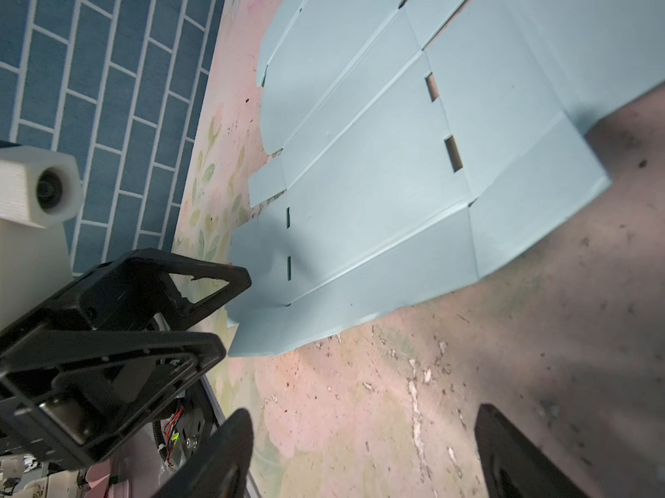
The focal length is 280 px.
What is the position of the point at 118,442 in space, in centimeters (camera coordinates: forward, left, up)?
(15.2, 10.9, -9.3)

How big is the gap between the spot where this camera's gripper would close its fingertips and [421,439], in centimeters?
6.2

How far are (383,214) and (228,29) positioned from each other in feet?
1.576

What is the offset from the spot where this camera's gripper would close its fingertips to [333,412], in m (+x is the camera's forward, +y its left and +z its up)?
(0.087, 0.007, -0.045)

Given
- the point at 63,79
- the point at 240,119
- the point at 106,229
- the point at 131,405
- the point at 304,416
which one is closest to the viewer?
the point at 131,405

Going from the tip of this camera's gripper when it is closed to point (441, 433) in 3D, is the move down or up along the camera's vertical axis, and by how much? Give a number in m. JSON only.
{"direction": "down", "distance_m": 0.027}

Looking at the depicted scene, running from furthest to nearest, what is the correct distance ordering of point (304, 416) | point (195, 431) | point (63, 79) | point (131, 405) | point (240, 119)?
point (63, 79) → point (240, 119) → point (195, 431) → point (304, 416) → point (131, 405)

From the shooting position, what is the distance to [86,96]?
0.508m

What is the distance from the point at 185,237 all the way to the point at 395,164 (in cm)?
44.2

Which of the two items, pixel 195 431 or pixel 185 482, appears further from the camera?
pixel 195 431

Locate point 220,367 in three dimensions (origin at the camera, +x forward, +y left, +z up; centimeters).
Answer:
(32.2, 12.2, -12.5)

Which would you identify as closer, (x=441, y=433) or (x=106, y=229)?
(x=441, y=433)

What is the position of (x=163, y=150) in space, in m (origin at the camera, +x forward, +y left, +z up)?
(0.585, 0.319, 0.177)

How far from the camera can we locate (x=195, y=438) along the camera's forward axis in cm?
31.6

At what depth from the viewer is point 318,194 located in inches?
8.73

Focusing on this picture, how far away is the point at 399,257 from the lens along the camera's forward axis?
143mm

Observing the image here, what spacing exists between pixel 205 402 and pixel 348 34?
370mm

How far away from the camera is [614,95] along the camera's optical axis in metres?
0.094

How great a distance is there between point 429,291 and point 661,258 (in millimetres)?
73

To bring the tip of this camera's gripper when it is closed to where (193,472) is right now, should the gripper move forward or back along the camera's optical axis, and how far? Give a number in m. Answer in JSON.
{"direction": "back", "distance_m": 0.023}

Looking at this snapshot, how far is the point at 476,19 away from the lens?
14.1 centimetres

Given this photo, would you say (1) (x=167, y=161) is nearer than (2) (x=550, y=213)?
No

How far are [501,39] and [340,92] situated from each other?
0.389ft

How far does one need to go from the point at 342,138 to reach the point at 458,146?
95 mm

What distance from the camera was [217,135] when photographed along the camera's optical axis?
44.6cm

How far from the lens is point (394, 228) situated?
6.11 inches

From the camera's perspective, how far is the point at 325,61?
242 mm
